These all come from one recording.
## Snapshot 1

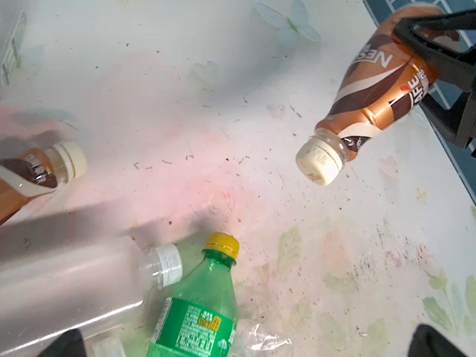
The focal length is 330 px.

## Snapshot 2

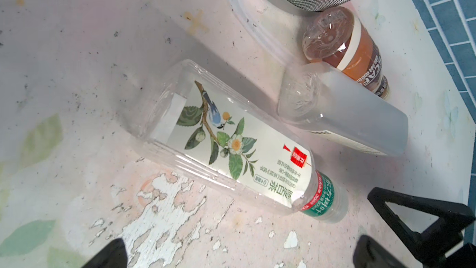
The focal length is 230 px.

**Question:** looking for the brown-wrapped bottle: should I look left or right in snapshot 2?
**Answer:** right

